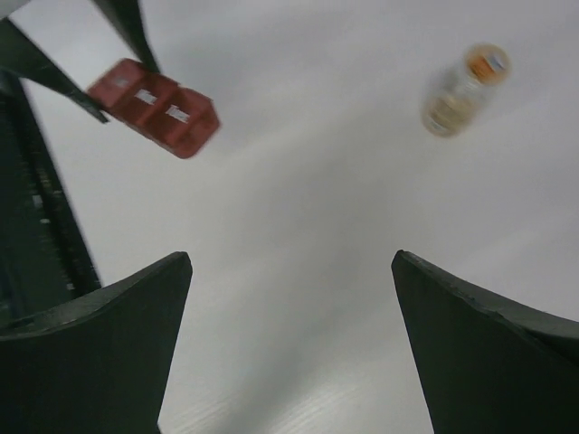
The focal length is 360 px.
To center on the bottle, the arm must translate right.
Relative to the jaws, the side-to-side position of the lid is 16.3 cm right.
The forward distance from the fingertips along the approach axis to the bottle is 20.8 cm.
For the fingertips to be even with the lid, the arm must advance 20.4 cm.
